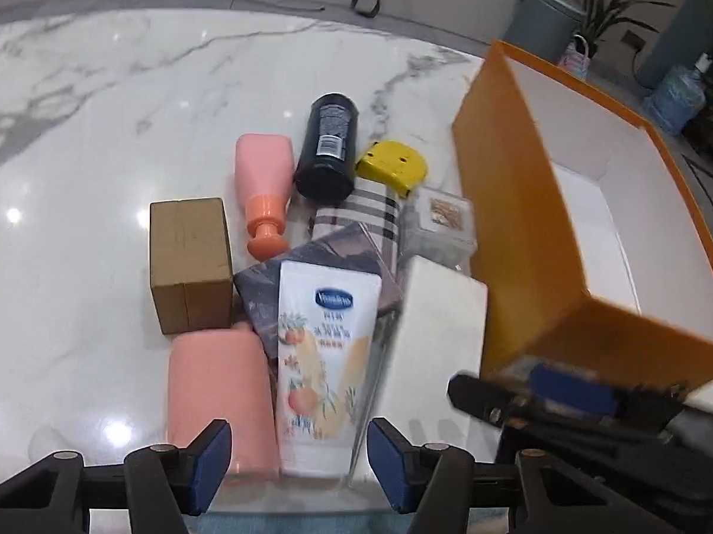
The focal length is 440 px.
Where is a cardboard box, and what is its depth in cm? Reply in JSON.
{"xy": [189, 253], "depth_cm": 22.6}
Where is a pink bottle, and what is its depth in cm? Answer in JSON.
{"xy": [262, 157], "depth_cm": 29.2}
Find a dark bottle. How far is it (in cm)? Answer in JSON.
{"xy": [324, 178], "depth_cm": 29.7}
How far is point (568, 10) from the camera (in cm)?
108.9
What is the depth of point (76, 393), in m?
0.24
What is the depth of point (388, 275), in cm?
26.0
